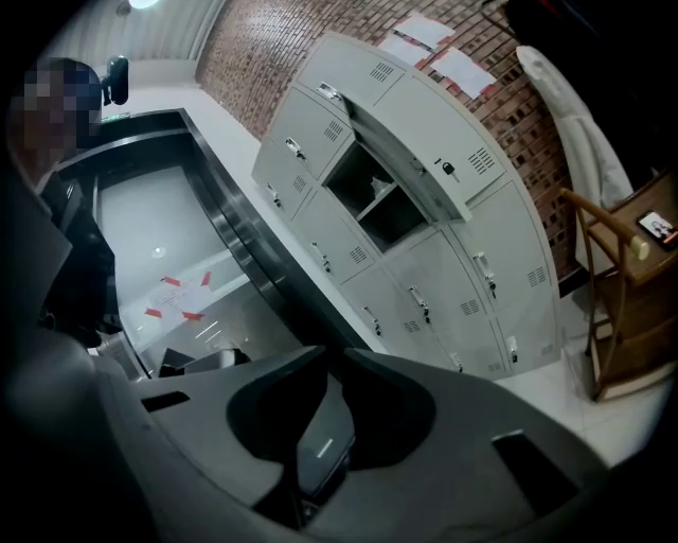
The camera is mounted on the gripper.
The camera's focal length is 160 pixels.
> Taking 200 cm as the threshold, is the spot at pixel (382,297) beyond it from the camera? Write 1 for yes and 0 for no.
0
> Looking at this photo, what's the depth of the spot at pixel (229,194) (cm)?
~78.0 cm
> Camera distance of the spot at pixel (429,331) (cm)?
~69.6 cm
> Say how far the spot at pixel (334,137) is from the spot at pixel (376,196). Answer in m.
~0.305 m
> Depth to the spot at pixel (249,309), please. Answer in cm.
~78.9 cm
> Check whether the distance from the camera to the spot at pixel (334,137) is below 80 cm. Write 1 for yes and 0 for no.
1
